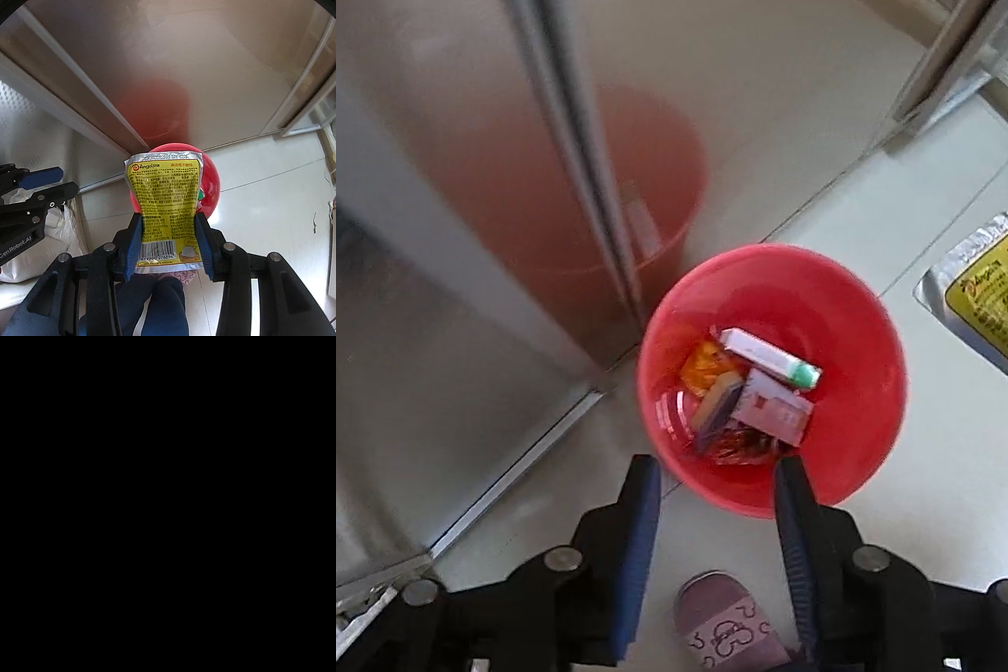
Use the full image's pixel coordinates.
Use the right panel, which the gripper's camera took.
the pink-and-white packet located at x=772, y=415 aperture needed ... 5.4 cm
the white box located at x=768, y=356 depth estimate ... 48.4 cm
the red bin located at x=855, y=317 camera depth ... 40.0 cm
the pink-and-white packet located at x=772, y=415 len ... 8.0 cm
